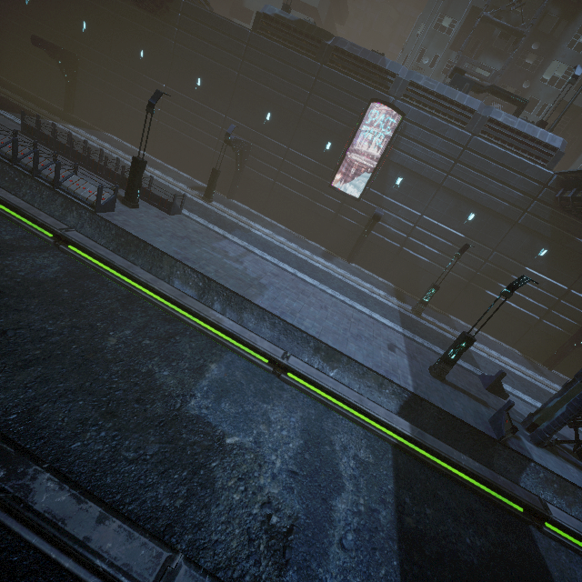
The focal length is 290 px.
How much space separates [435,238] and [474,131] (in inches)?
302

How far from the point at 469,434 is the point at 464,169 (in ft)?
59.5

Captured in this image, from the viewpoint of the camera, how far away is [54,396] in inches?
269

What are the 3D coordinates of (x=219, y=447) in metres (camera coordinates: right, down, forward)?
(-1.83, 4.03, 7.48)

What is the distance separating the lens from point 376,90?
2094 centimetres

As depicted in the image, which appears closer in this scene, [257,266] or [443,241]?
[257,266]

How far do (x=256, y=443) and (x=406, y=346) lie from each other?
10.0 metres

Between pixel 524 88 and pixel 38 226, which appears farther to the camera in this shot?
pixel 524 88

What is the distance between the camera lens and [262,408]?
912 centimetres

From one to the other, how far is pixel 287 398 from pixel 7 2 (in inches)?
1678

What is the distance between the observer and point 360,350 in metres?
12.7

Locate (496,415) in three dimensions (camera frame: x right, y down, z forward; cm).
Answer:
(847, 511, 1197)

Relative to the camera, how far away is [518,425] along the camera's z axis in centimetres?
1307

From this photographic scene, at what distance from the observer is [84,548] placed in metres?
4.46

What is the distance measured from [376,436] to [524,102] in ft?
85.4

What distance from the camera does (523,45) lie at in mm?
28453

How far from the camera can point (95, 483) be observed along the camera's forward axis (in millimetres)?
5789

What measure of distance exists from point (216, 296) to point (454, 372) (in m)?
12.5

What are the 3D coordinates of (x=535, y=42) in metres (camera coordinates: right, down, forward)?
(23.57, -24.01, 28.09)

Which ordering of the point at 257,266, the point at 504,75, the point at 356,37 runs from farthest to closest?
the point at 356,37 > the point at 504,75 > the point at 257,266

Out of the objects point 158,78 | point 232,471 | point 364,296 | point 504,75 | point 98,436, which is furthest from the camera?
point 504,75

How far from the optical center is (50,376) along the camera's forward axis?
23.6 feet

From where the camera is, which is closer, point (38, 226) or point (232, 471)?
point (232, 471)
